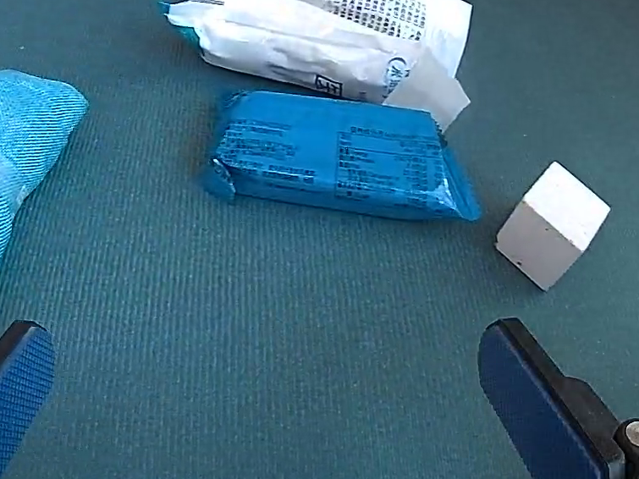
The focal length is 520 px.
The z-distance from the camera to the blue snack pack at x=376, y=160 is 0.189 metres.
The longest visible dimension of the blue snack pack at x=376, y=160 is 0.095 metres.
